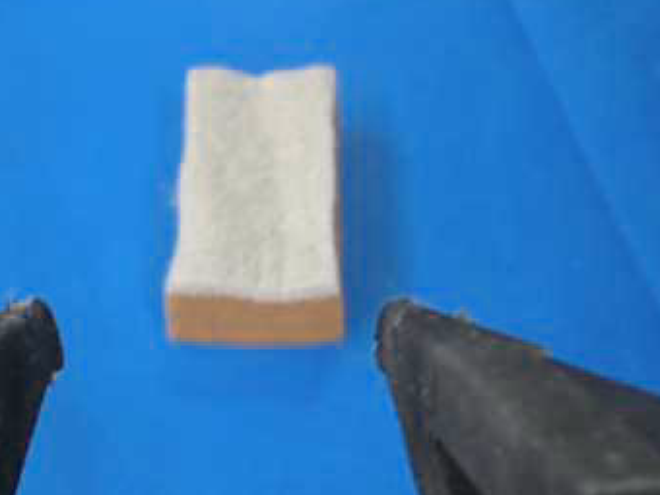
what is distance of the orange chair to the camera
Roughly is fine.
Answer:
This image doesn't seem to have an orange chair in it.
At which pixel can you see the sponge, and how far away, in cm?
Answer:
(259, 197), 43 centimetres
